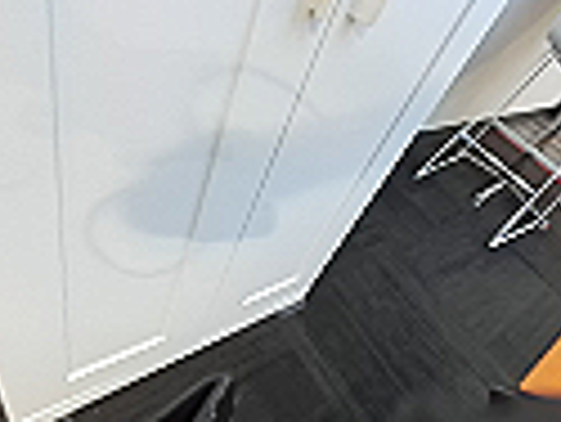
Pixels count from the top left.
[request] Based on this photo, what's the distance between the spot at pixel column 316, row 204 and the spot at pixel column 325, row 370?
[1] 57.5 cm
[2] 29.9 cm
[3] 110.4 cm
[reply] 1
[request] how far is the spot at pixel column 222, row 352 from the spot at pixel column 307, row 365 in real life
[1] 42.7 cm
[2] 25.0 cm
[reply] 2
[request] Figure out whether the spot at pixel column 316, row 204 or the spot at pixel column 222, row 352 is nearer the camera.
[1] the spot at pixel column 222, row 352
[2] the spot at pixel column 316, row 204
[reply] 2
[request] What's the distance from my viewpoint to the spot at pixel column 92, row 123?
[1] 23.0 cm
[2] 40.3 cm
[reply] 2
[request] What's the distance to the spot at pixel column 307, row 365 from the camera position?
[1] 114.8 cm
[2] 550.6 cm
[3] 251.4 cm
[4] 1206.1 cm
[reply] 1
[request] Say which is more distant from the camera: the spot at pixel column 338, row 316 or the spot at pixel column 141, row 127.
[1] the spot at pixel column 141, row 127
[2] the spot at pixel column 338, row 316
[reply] 2
